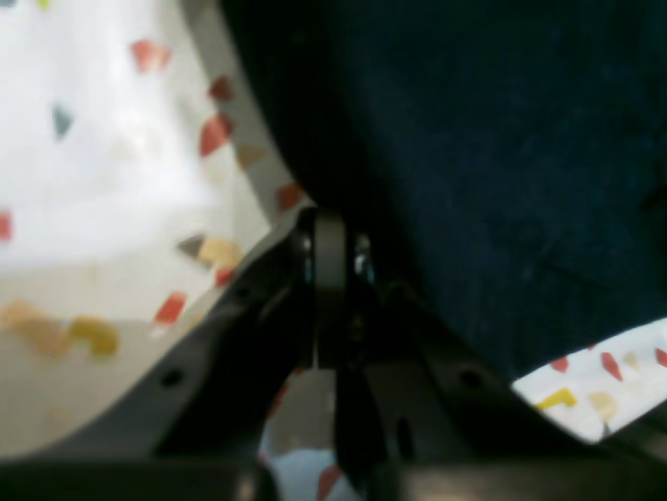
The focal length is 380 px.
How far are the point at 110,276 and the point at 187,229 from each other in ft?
0.07

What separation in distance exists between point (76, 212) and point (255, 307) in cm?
5.2

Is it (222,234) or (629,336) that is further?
(629,336)

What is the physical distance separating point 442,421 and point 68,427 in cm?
9.6

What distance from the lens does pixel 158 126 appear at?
97mm

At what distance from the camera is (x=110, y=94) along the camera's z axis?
0.09 m

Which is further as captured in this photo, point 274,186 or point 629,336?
point 629,336

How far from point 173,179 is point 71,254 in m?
0.03

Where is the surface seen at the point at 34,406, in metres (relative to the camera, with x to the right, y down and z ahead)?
(-0.076, 0.039, 0.093)

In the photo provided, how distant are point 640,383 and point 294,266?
168mm

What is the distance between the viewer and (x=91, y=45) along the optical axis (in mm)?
89

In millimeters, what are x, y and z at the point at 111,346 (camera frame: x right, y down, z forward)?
(-59, 25, 98)

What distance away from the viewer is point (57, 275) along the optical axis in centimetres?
9.2

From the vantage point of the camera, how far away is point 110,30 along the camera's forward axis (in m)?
0.09

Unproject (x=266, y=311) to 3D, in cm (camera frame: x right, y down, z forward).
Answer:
(-1.5, 1.3, 8.3)

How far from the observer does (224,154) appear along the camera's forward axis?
104 mm

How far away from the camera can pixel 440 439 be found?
60 mm

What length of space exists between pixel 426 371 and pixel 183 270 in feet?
0.23

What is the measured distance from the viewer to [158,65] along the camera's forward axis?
3.74 inches

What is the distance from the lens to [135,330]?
0.10 m

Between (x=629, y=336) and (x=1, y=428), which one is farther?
(x=629, y=336)
